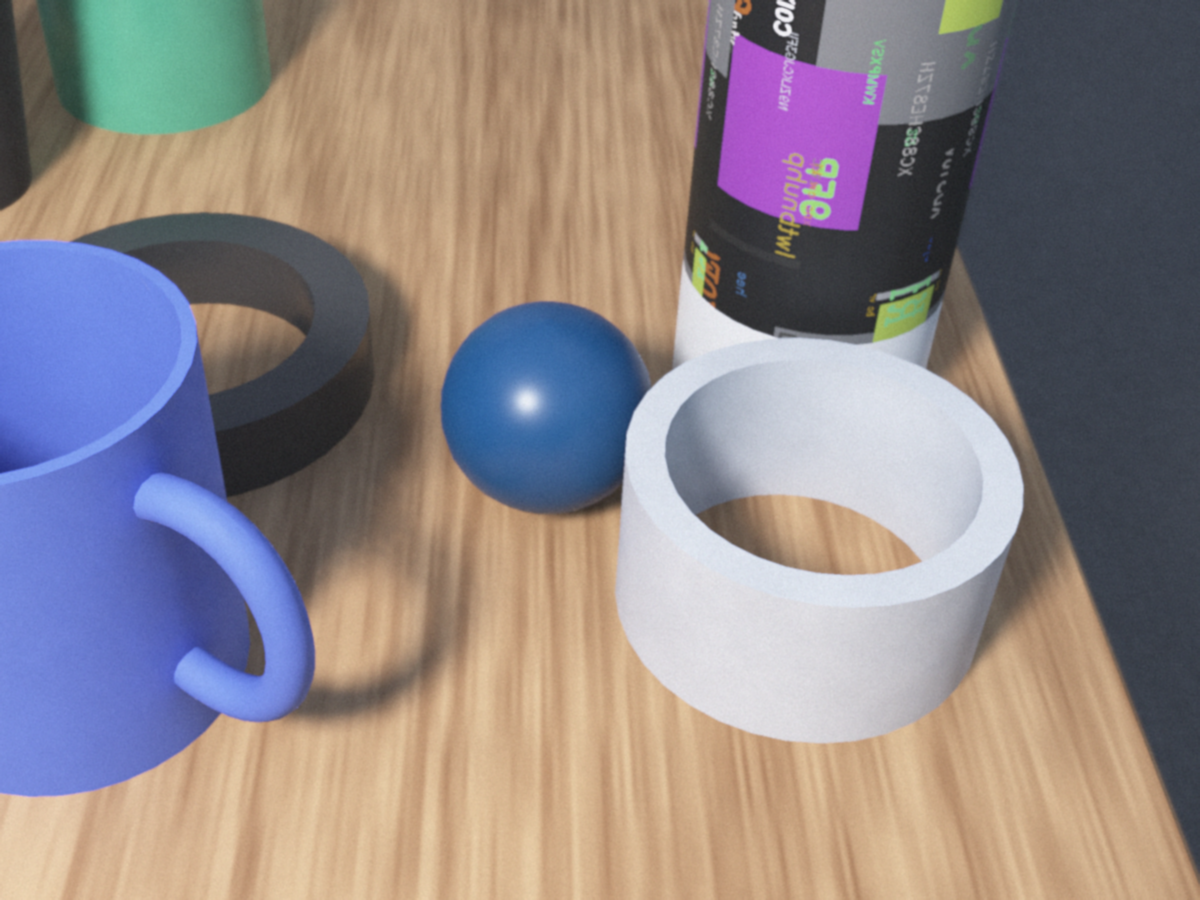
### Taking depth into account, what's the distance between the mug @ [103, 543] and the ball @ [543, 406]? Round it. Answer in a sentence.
The Euclidean distance from the mug @ [103, 543] to the ball @ [543, 406] measures 12 cm.

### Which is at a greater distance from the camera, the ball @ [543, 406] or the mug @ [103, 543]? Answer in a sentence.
Of the ball @ [543, 406] and the mug @ [103, 543], the camera is farther from the ball.

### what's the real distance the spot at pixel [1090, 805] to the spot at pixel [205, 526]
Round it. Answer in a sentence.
The spot at pixel [1090, 805] and the spot at pixel [205, 526] are 21 cm apart.

